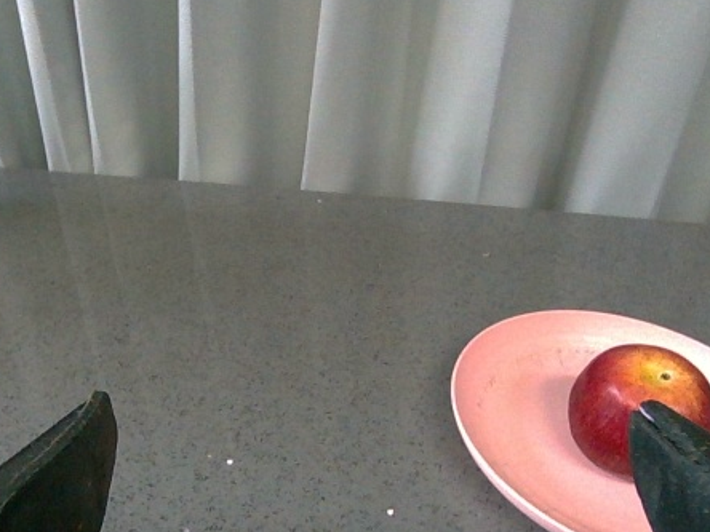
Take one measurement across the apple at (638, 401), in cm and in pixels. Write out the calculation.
Physical size ≈ 8.0 cm
Endpoints: (575, 437), (698, 369)
Size in the image = √((698 − 575)² + (437 − 369)²) = 141 px
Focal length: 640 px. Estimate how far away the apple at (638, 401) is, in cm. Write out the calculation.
Distance = focal length × physical size / size in the image = 640 × 8.0 / 141 = 36.3 cm
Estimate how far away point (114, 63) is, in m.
0.700
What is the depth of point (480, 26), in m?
0.623
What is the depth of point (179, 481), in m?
0.389
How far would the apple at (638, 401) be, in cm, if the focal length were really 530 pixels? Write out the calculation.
Distance = focal length × physical size / size in the image = 530 × 8.0 / 141 = 30.1 cm
